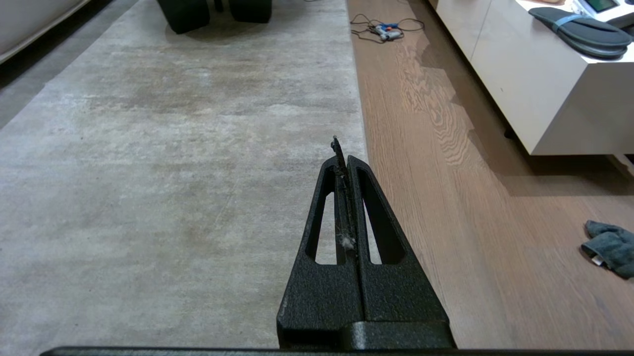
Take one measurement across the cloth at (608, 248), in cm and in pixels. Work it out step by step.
Actual span ~ 11.8 cm
Edges: (605, 267), (614, 224)
Span in pixels = sqrt((614 - 605)**2 + (267 - 224)**2) = 44 px
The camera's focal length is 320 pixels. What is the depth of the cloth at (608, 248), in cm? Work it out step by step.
Distance from the camera = focal length * actual span / span in pixels = 320 * 11.8 / 44 = 85.8 cm
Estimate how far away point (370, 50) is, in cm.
164.6
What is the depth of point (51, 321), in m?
0.77
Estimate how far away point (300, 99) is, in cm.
135.1
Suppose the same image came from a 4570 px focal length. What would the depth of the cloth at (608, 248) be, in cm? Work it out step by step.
Distance from the camera = focal length * actual span / span in pixels = 4570 * 11.8 / 44 = 1225.6 cm
